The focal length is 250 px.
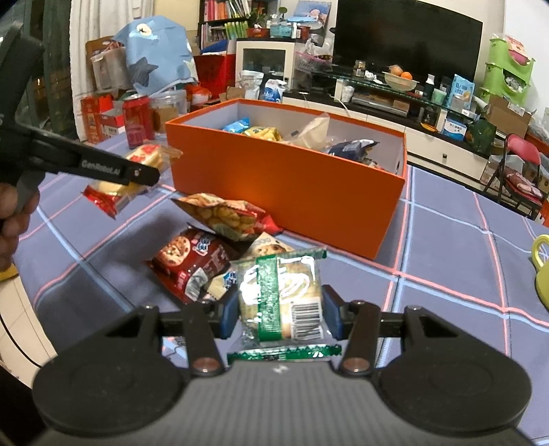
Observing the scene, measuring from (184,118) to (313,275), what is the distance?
29.0 centimetres

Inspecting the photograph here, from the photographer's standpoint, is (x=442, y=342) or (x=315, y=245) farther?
(x=315, y=245)

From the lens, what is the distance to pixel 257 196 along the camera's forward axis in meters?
0.29

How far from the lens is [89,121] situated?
56.19 inches

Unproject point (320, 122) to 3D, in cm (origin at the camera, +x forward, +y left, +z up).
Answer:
(29.6, -4.6, 13.0)

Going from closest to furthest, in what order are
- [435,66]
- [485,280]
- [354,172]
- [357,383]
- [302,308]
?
[357,383]
[302,308]
[354,172]
[485,280]
[435,66]

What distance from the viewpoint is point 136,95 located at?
42.7cm

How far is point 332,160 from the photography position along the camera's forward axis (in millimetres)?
223

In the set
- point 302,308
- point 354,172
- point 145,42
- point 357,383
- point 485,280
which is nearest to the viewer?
point 357,383

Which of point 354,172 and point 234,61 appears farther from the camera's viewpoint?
point 234,61

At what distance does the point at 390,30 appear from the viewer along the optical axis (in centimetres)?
122.3

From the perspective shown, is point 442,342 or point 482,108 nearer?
point 442,342

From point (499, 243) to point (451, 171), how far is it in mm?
1264

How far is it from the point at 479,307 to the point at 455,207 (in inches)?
8.75

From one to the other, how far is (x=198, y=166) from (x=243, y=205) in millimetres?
118

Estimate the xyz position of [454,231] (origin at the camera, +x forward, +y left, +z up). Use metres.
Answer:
(0.324, -0.260, -0.006)

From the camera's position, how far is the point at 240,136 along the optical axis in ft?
0.82

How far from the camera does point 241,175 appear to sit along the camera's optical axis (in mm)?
277

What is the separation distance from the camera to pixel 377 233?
246 millimetres

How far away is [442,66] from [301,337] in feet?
6.11

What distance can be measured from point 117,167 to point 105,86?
6.493 ft

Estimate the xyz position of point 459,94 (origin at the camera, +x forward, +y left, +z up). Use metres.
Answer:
(1.119, -1.069, 0.811)

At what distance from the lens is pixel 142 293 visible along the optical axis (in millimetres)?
212
